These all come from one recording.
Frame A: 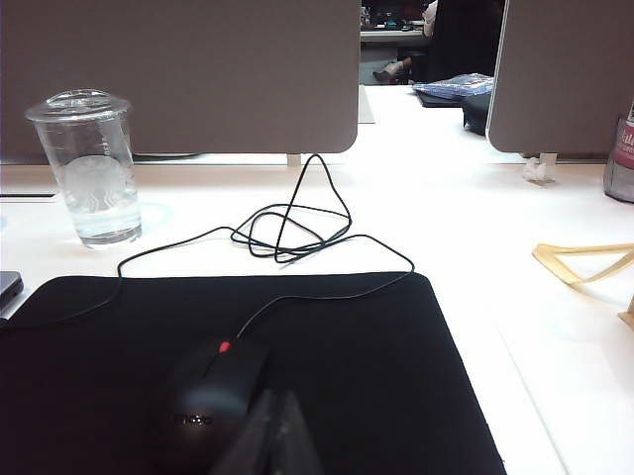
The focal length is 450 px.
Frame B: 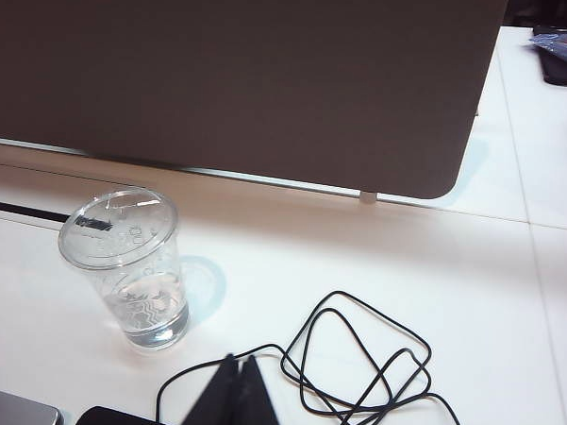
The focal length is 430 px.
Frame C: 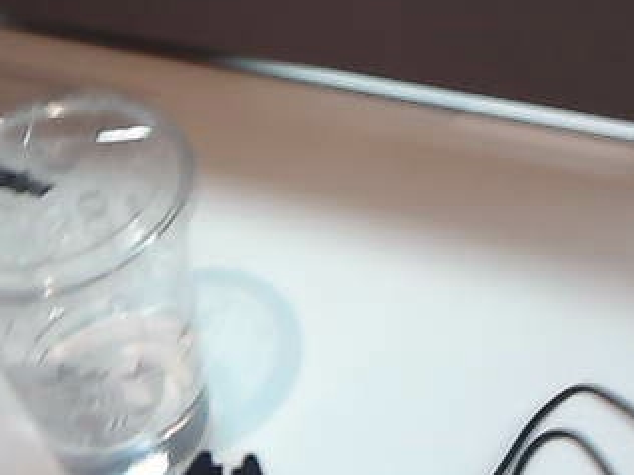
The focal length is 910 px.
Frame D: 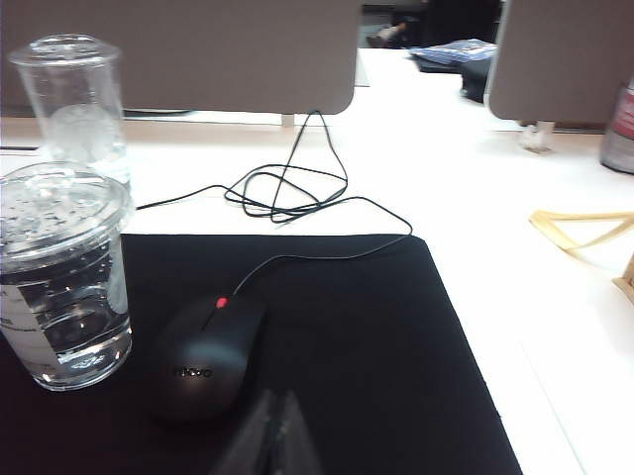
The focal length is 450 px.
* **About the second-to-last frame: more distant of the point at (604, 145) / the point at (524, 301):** the point at (604, 145)
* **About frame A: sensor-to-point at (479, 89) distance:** 108 centimetres
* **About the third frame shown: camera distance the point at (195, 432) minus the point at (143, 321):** 7 centimetres
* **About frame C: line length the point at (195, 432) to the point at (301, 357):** 7 centimetres
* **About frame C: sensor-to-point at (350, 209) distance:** 49 centimetres
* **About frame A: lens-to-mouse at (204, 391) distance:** 27 centimetres
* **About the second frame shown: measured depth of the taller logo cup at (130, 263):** 33 centimetres
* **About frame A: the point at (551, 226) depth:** 53 centimetres
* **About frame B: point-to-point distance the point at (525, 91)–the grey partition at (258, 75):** 57 centimetres
